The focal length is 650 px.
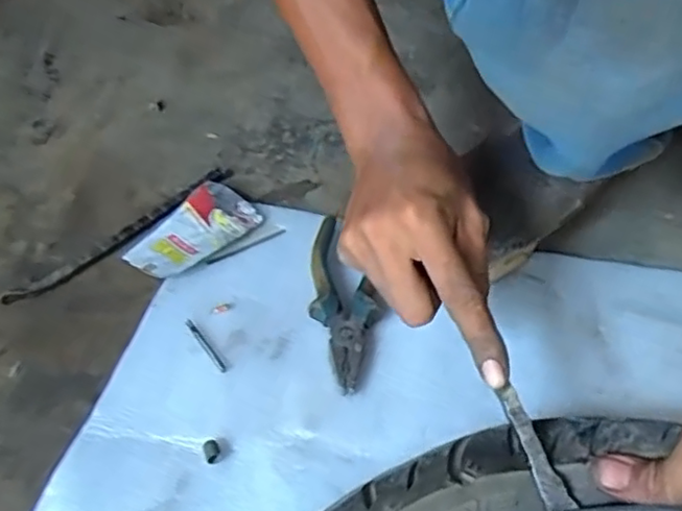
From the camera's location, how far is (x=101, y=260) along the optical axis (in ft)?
1.703

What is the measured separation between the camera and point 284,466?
40.1 centimetres

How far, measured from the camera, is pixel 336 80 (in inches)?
16.72

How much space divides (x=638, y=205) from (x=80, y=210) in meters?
0.481

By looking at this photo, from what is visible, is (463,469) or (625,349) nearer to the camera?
(463,469)

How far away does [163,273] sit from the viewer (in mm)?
504

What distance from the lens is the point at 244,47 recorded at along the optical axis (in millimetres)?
730

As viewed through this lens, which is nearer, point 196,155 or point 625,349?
point 625,349

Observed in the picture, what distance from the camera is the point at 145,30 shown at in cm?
77.4

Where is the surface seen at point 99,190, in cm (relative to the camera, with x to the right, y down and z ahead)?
(-21.6, -5.8, 58.1)

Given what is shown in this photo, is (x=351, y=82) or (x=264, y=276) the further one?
(x=264, y=276)

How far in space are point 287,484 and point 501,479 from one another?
0.139 meters

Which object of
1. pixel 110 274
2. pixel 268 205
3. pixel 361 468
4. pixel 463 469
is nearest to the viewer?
pixel 463 469

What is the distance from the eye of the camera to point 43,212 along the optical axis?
557 millimetres

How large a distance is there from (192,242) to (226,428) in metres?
0.173

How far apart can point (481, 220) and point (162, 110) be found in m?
0.404

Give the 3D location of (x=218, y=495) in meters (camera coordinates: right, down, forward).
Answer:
(-0.074, 0.146, 0.388)

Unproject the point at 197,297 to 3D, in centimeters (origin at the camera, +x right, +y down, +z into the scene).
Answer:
(-10.8, 3.2, 49.0)

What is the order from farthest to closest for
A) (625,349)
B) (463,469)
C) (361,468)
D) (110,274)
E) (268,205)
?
(268,205) → (110,274) → (625,349) → (361,468) → (463,469)

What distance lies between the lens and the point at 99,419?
418 mm

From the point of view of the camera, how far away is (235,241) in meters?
0.533

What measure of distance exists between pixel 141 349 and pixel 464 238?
0.787 feet

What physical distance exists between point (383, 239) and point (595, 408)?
0.643 feet
